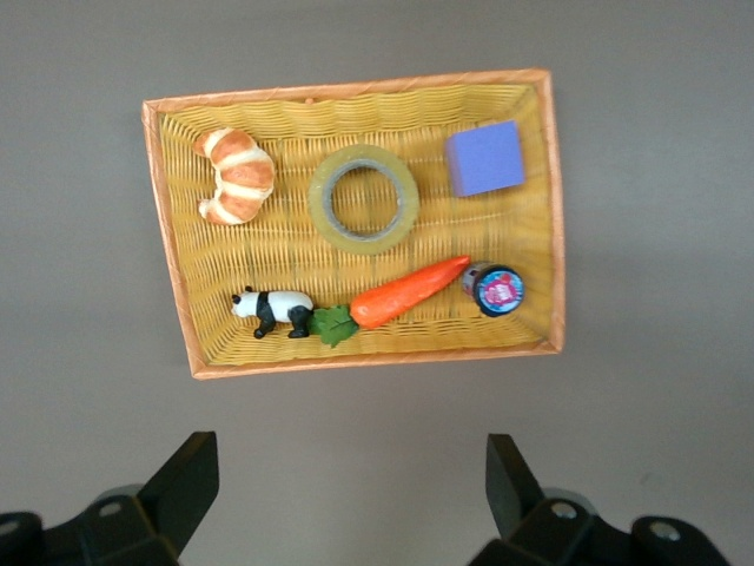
Relative to the basket at <511, 226>, is the gripper on the right? Answer yes or no.
=> No.
which way from the small round container at <490, 283> is the gripper in the image, left or right?
=> Left.
Does the croissant appear to the left or to the right of the small round container at <490, 283> in the frame?
=> Left.
Should the gripper move up or down in the image if it needs to get away from the basket at <511, 226>?
=> Down.
Please say whether the tape appears left or right of the purple cube at <485, 162> in the photo.
=> Left.
If the robot picked up the croissant, which horizontal direction would it need to carry it to reach the carrot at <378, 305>?
=> Right.
Toward the carrot in the image: is the tape moved up or down?
=> Down.
Would the gripper's fingertips be short of the purple cube at <485, 162> after a 70 cm push forward? Answer yes or no.
=> No.
